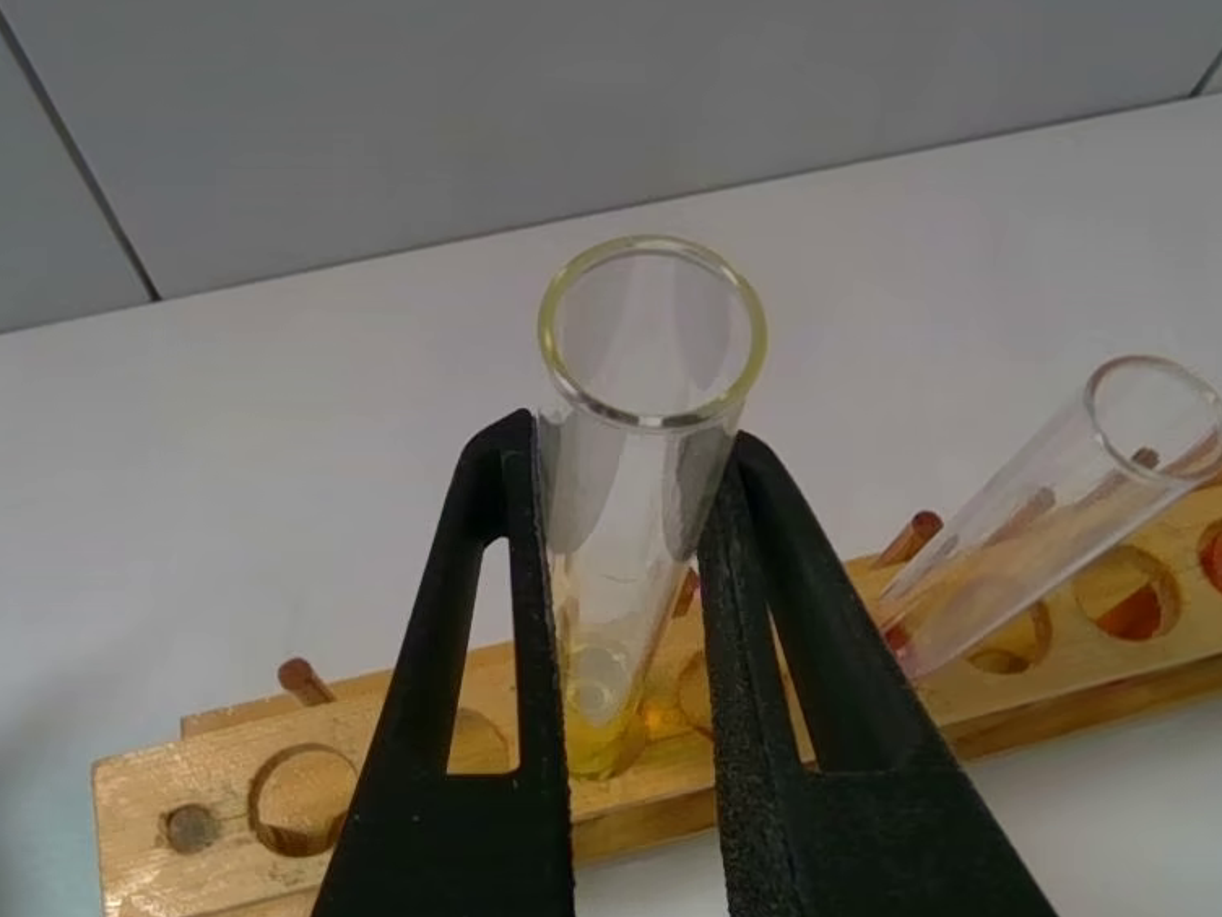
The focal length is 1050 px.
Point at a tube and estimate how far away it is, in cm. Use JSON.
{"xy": [1086, 483], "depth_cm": 13.4}
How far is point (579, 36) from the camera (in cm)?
31.5
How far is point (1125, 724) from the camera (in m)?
0.30
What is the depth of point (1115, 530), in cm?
14.0
